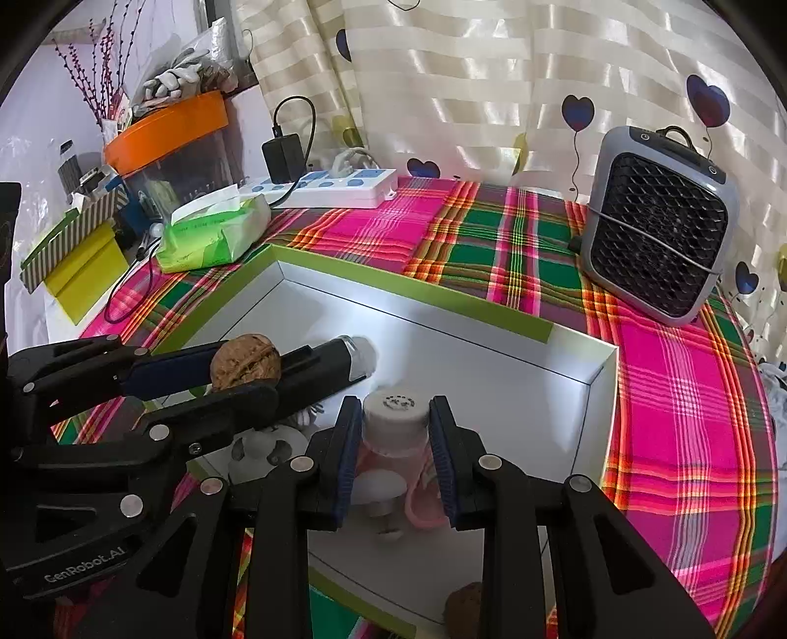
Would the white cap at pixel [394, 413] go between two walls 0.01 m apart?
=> Nope.
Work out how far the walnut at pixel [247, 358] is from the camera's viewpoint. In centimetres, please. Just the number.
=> 10.7
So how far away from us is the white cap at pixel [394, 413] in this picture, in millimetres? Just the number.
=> 110
